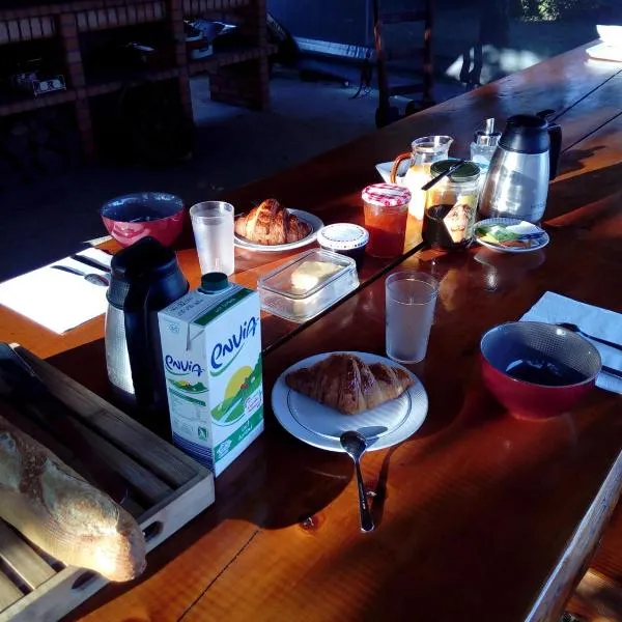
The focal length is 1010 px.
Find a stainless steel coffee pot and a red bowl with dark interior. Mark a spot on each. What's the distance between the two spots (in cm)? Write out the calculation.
Stainless steel coffee pot: pixel (138, 320), depth ≈ 109.0 cm
Red bowl with dark interior: pixel (538, 368), depth ≈ 119.4 cm
Offset in the image plane ≈ 46.0 cm
Depth offset = 119.4 − 109.0 = 10.4 cm
Distance = √(offset in the image plane² + depth offset²) = √(46.0² + 10.4²) = 47.2 cm
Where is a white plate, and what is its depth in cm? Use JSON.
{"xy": [336, 423], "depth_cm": 112.4}
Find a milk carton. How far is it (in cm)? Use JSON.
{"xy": [215, 370], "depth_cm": 100.0}
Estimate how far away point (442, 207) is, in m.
1.513
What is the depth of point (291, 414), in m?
1.135
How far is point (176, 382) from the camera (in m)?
1.022
